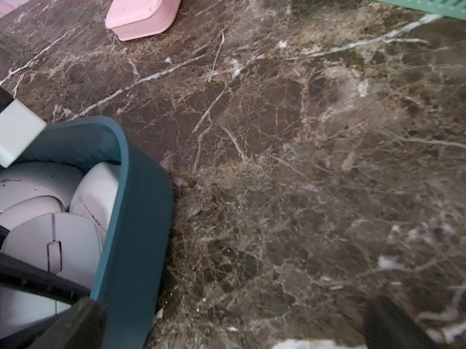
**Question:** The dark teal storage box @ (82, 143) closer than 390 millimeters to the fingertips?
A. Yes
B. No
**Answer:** A

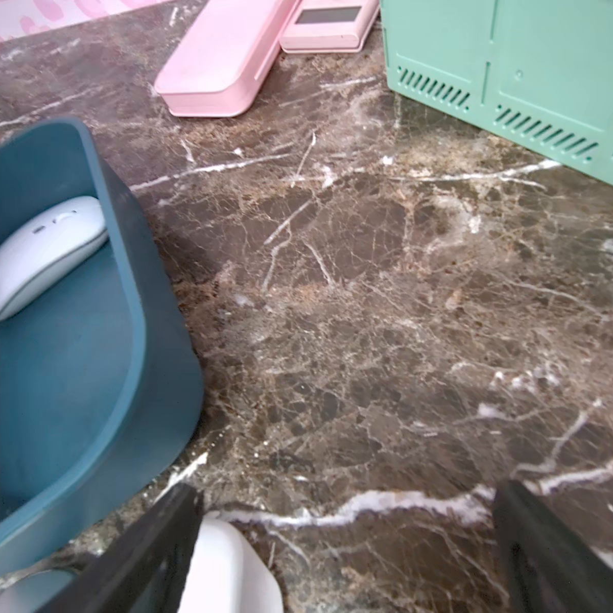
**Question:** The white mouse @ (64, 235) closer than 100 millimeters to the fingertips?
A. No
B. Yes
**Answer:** A

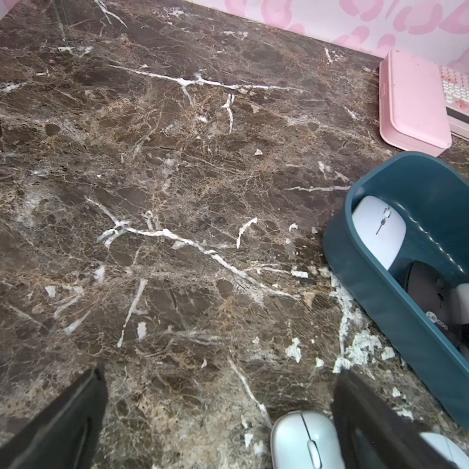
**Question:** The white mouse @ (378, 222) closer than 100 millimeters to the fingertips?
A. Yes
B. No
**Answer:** B

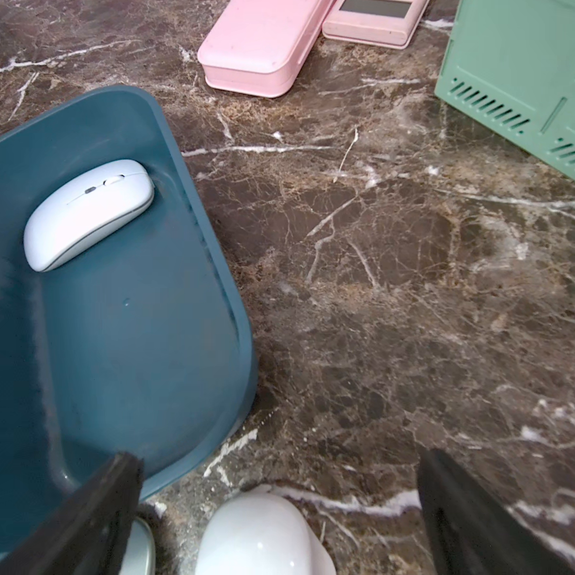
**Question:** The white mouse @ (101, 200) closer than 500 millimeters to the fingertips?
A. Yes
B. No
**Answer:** A

